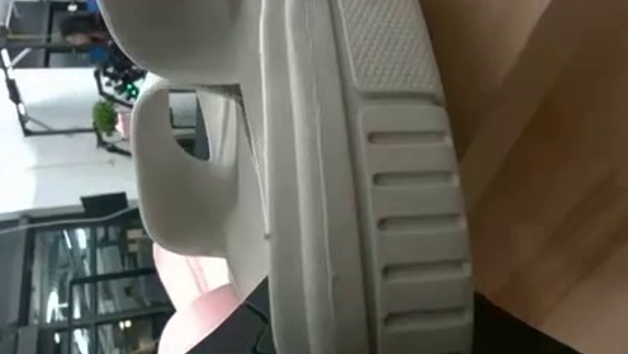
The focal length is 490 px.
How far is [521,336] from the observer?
64 mm

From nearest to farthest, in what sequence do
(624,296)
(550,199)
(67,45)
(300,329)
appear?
1. (300,329)
2. (624,296)
3. (550,199)
4. (67,45)

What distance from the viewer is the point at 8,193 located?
131.74 inches

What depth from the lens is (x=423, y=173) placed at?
6.3 centimetres

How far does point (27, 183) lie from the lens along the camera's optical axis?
3.390 metres

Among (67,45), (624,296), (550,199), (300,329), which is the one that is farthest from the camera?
(67,45)

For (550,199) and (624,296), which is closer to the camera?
(624,296)

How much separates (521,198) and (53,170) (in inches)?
149.50

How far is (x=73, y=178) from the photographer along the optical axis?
11.365ft

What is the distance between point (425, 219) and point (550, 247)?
103 mm

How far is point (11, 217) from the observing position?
3.337m

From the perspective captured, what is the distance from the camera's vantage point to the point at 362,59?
67mm

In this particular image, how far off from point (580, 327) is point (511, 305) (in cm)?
2.8

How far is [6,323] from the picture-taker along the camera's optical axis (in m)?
3.233

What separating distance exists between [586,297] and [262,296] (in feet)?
0.343

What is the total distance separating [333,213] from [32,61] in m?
3.995

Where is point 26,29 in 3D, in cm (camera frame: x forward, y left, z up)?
(337.9, 199.9, 102.6)

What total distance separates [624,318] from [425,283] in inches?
3.77

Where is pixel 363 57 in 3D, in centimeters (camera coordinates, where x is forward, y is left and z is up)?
(6.7, -0.7, 1.6)

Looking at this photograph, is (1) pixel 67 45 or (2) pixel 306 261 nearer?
(2) pixel 306 261

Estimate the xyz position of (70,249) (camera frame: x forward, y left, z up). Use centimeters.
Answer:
(321.5, 160.7, -47.6)

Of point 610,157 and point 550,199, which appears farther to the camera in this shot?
point 550,199

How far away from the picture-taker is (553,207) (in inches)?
5.65
